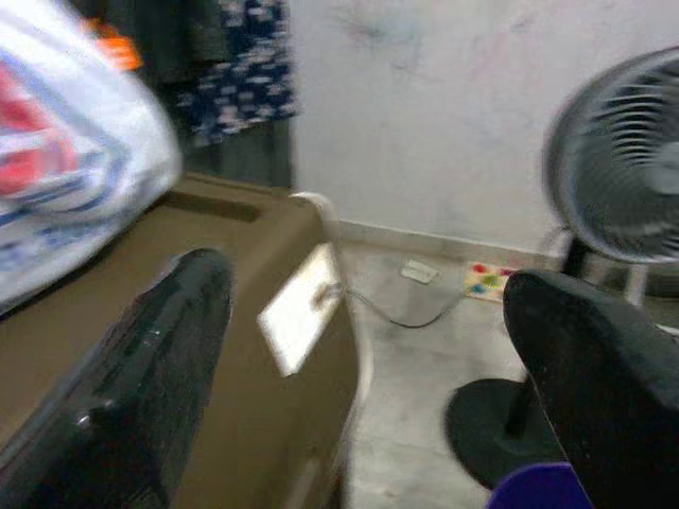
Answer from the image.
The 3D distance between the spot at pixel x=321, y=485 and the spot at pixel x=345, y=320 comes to 127 mm.
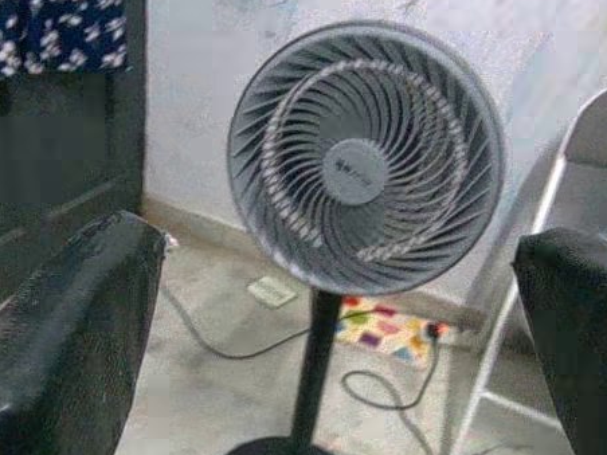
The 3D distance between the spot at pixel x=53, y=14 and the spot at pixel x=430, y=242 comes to 891 mm.
